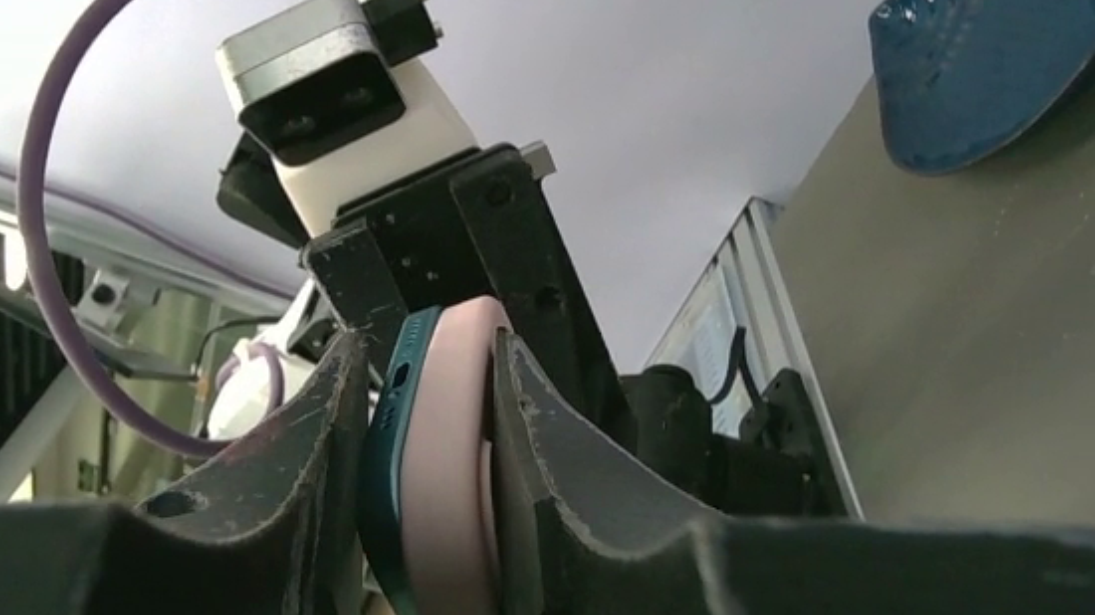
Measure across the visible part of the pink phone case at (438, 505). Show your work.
True size ~ 1.2 cm
Opposite edges: (401, 506), (490, 505)
Size in the image = sqrt((490 - 401)**2 + (506 - 505)**2) = 89 px
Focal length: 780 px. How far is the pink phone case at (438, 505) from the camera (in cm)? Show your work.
Distance = focal length * true size / size in the image = 780 * 1.2 / 89 = 10.5 cm
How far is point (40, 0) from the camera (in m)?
0.67
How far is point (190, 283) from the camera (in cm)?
83.2
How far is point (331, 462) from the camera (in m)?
0.09
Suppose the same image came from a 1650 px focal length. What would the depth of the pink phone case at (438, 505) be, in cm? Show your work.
Distance = focal length * true size / size in the image = 1650 * 1.2 / 89 = 22.2 cm
